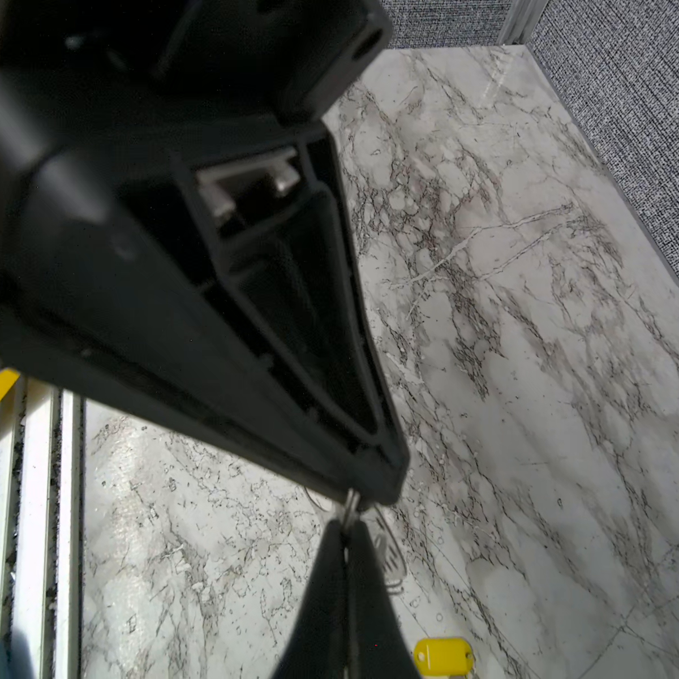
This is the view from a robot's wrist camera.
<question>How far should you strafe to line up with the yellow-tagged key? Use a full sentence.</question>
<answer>Measured sideways from the fingers, the position of the yellow-tagged key is 0.078 metres right.</answer>
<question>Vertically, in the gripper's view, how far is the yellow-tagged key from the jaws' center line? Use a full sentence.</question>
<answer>According to the wrist camera, the yellow-tagged key sits relative to the claw's center line at 0.275 metres down.</answer>
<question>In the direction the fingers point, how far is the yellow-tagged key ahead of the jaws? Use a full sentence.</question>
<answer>The along-axis distance from the fingertips to the yellow-tagged key works out to 0.099 metres.</answer>
